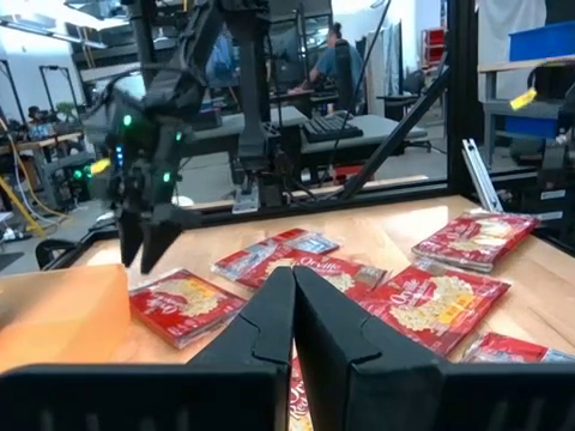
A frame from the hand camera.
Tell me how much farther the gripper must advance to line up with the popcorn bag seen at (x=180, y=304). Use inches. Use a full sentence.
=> The approach-axis offset between the TCP and the popcorn bag seen at (x=180, y=304) is 12.1 in.
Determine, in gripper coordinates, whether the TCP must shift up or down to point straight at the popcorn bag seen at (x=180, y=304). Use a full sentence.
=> To aim directly at the popcorn bag seen at (x=180, y=304), the end effector must shift, in its own frame, down.
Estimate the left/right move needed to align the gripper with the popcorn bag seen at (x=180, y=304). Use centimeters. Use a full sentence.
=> Measured sideways from the fingers, the position of the popcorn bag seen at (x=180, y=304) is 11.0 cm to the left.
